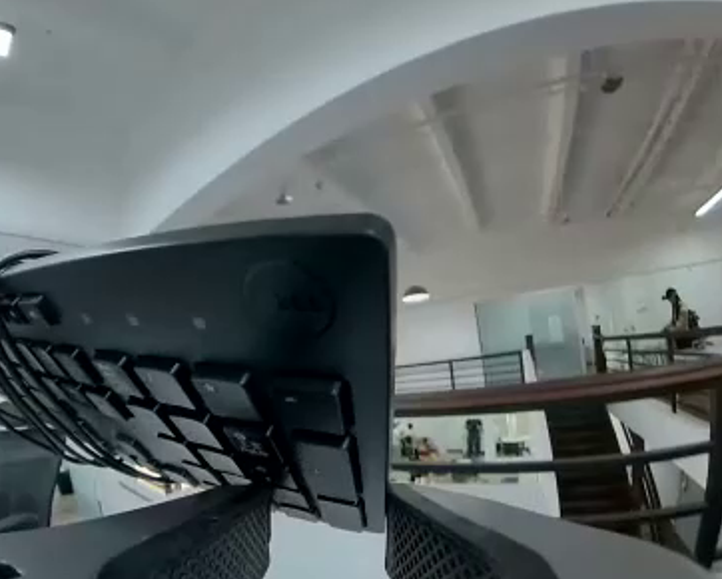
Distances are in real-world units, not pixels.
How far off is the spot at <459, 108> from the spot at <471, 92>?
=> I get 22.6 cm.
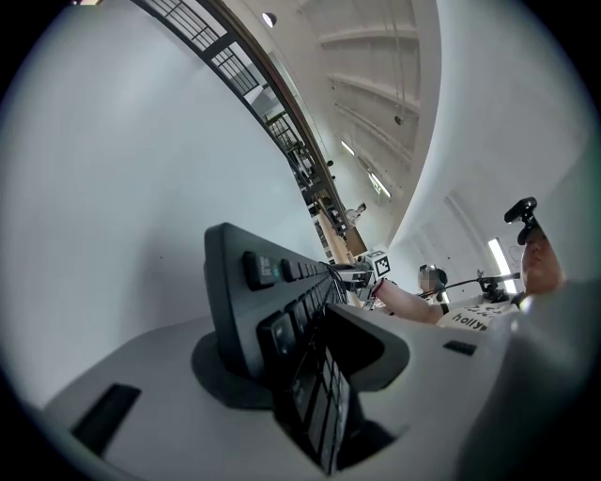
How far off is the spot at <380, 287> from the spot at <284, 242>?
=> I get 33.0 cm.
